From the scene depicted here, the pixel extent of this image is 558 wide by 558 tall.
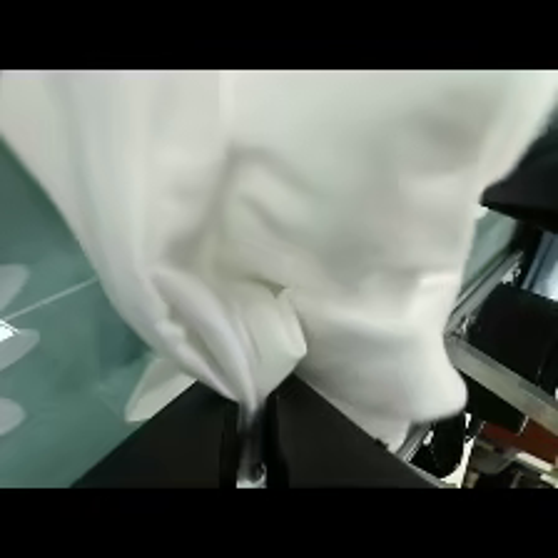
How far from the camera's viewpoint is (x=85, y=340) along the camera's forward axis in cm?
20.2

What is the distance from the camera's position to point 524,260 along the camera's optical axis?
29.15 inches

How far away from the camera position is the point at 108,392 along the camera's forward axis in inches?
8.63

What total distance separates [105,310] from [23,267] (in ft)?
0.125

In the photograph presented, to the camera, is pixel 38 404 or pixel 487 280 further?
pixel 487 280

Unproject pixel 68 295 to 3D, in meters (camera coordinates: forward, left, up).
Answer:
(0.189, 0.060, -0.002)

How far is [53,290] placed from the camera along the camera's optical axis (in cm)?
18.3

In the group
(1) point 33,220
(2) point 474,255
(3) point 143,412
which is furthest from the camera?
(2) point 474,255

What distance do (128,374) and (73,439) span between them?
0.030m

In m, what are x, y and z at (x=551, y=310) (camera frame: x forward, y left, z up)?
(0.601, -0.293, -0.022)

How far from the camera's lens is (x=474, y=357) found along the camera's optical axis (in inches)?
21.70

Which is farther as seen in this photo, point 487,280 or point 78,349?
point 487,280

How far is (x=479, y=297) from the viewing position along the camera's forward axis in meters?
0.602

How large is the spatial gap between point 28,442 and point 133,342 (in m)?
0.049

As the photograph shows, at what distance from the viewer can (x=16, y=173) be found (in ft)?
0.519

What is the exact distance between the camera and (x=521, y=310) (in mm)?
607

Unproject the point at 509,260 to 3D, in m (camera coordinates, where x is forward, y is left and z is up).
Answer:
(0.672, -0.280, 0.032)

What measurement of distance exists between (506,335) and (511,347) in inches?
0.56

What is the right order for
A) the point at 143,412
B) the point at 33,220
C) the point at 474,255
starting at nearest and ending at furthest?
the point at 33,220, the point at 143,412, the point at 474,255

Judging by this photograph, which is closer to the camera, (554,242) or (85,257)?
(85,257)

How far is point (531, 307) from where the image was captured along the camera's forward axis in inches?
23.90

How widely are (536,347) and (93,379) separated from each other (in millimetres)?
494

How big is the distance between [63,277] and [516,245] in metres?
0.626
